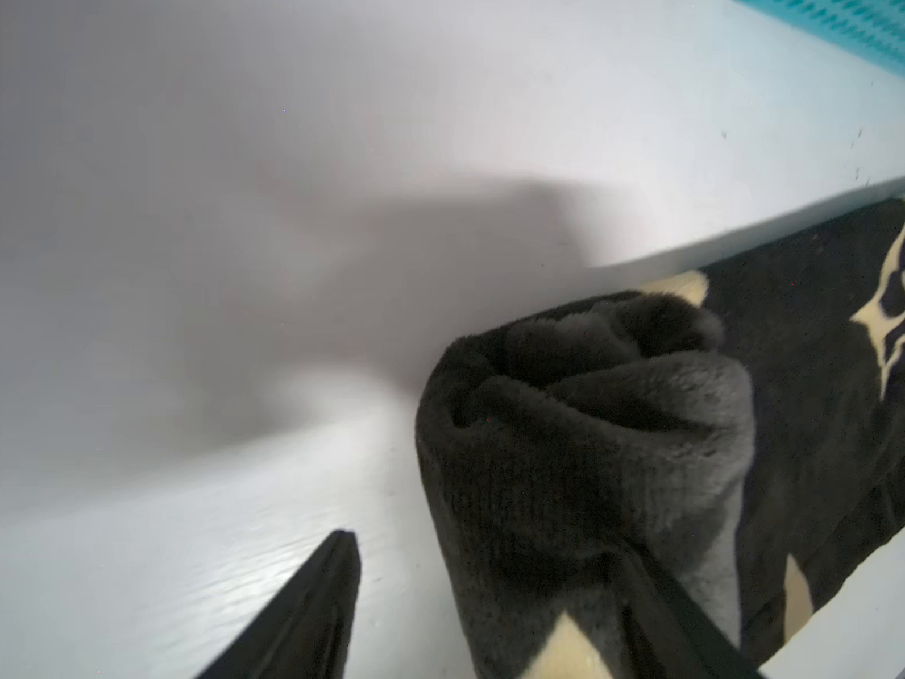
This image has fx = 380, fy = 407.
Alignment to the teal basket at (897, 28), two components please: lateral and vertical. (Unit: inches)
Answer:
right by 8.4 inches / up by 5.1 inches
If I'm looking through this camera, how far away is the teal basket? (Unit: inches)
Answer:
7.8 inches
